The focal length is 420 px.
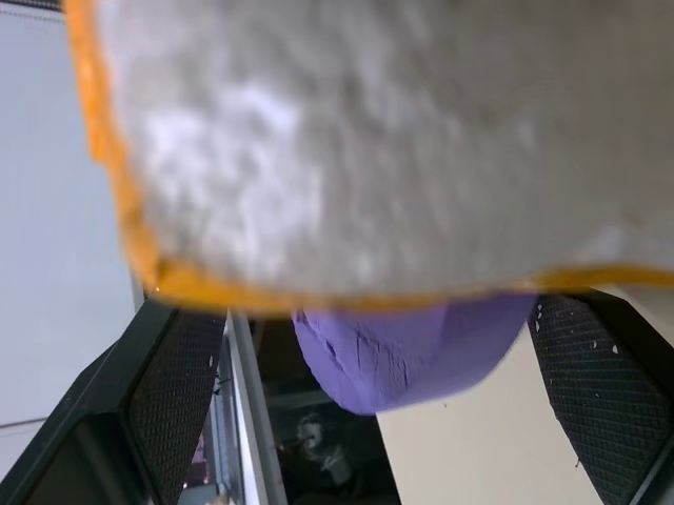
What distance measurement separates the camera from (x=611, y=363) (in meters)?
0.07

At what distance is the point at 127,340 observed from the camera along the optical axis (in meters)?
0.07

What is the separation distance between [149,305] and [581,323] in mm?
78

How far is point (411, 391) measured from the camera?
0.296 ft

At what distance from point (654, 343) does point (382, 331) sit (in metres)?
0.05

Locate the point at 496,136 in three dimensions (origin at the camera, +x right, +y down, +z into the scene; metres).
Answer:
(0.021, -0.015, 0.053)

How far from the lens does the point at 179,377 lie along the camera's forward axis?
71mm

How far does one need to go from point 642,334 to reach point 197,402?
7.9 centimetres

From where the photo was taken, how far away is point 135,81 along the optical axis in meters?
0.05

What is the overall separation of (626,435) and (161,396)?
7.4 centimetres

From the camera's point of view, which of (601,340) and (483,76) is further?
(601,340)

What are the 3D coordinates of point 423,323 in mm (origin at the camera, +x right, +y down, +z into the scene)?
(17, 13, 81)

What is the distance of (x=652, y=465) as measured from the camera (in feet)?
0.20

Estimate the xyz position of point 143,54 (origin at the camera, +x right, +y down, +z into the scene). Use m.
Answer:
(-0.024, -0.025, 0.051)

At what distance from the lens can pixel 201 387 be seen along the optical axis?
80mm

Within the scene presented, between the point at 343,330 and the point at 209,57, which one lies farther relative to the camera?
the point at 343,330

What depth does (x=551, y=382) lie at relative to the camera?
3.32 inches

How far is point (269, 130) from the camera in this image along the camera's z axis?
54 millimetres
